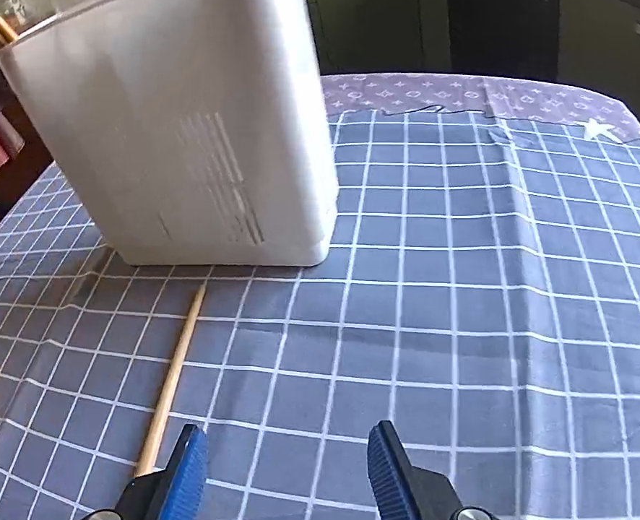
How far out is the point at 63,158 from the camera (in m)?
0.199

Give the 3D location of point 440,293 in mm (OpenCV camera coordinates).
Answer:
(58, 15, 210)

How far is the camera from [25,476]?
0.166m

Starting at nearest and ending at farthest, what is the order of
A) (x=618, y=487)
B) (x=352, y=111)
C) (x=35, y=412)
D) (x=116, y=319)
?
(x=618, y=487)
(x=35, y=412)
(x=116, y=319)
(x=352, y=111)

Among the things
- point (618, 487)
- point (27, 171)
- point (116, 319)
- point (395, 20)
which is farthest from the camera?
point (395, 20)

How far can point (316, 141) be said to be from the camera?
7.77 inches

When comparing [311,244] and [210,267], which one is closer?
[311,244]

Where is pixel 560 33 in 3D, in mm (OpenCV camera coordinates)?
(550, -536, 813)

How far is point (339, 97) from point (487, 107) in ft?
0.425

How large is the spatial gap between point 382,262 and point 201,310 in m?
0.097

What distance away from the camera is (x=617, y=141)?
0.293 metres

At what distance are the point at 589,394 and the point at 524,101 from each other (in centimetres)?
27.8

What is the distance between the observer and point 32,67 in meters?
0.157

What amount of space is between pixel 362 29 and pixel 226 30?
1713mm

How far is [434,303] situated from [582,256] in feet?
0.306

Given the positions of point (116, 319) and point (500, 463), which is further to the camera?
point (116, 319)

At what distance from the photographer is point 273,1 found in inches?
5.48

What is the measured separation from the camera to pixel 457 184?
26.9cm

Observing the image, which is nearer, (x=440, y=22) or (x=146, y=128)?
(x=146, y=128)

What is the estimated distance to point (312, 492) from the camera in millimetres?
151

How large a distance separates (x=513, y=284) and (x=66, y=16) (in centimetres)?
23.3

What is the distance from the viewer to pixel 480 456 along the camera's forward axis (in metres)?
0.151

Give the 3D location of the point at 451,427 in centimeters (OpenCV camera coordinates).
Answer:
(5.3, 6.4, 16.2)
